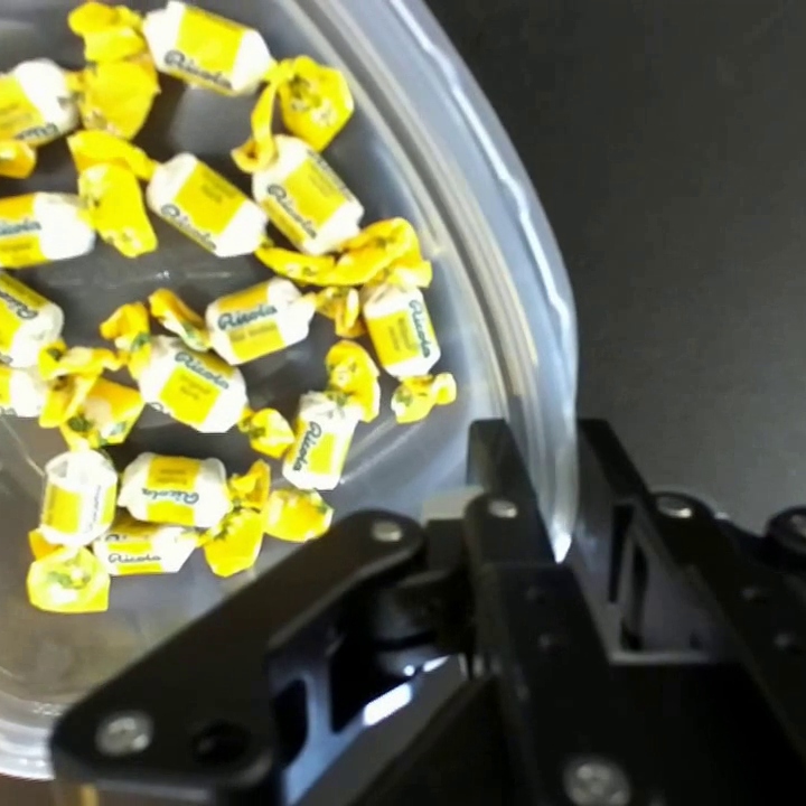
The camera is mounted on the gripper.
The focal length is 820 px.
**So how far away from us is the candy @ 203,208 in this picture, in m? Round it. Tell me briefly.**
In camera coordinates, the candy @ 203,208 has a depth of 0.18 meters.

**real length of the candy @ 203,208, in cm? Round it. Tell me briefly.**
In the real world, the longest dimension of the candy @ 203,208 is about 3 centimeters.

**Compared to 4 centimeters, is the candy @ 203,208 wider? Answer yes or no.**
no

